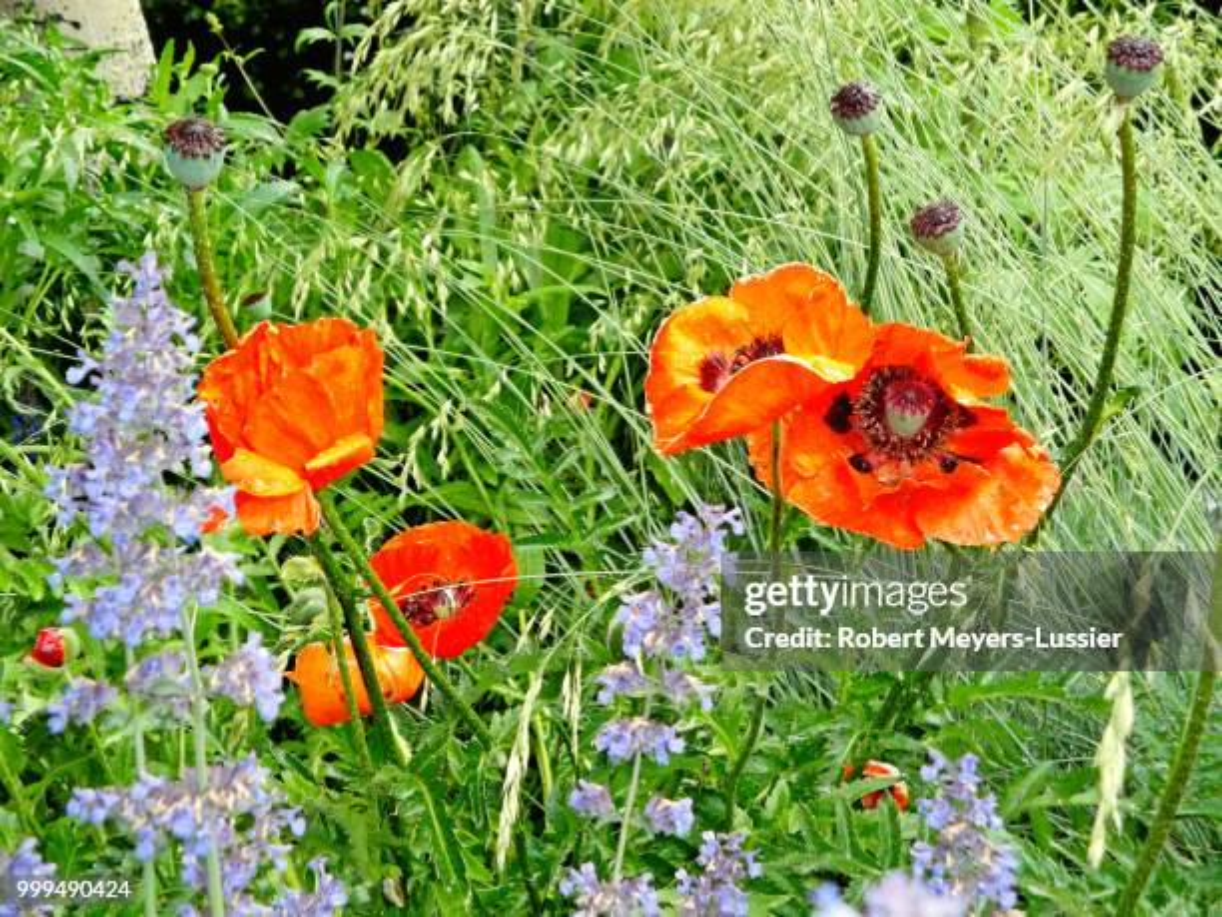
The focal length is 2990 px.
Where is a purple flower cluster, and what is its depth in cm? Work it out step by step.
Position in the image: (138, 474)
Edges: (134, 646), (146, 254)
Size in pixels = √((146 − 134)² + (646 − 254)²) = 392 px
Actual size ≈ 12.3 cm
Distance from the camera = focal length × actual size ÷ size in pixels = 2990 × 12.3 ÷ 392 = 93.8 cm
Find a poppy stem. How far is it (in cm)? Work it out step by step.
Position in the image: (1113, 324)
Edges: (1033, 540), (1129, 104)
Size in pixels = √((1129 − 1033)² + (540 − 104)²) = 446 px
Actual size ≈ 18.0 cm
Distance from the camera = focal length × actual size ÷ size in pixels = 2990 × 18.0 ÷ 446 = 120.7 cm
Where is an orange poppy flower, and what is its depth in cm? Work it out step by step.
Position in the image: (915, 448)
Edges: (759, 432), (1055, 468)
Size in pixels = √((1055 − 759)² + (468 − 432)²) = 298 px
Actual size ≈ 12.2 cm
Distance from the camera = focal length × actual size ÷ size in pixels = 2990 × 12.2 ÷ 298 = 122.4 cm
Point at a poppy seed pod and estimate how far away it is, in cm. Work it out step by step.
Position in the image: (194, 152)
Edges: (190, 118), (196, 190)
Size in pixels = √((196 − 190)² + (190 − 118)²) = 72 px
Actual size ≈ 2.7 cm
Distance from the camera = focal length × actual size ÷ size in pixels = 2990 × 2.7 ÷ 72 = 112.1 cm
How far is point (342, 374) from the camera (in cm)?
117.1
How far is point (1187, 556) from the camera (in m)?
1.63
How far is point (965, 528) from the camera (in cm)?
119.9
